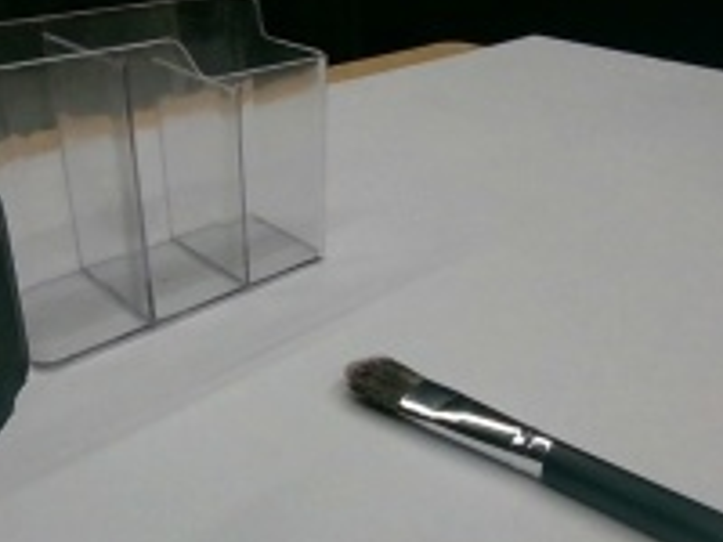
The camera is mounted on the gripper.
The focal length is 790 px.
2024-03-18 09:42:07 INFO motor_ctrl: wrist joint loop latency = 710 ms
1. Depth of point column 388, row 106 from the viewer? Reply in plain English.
Its depth is about 53.2 centimetres.
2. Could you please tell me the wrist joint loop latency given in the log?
710 ms
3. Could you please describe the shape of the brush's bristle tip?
Short and rounded.
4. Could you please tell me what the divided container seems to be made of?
It seems to be made of clear plastic.
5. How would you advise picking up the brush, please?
Grip it gently by the handle.
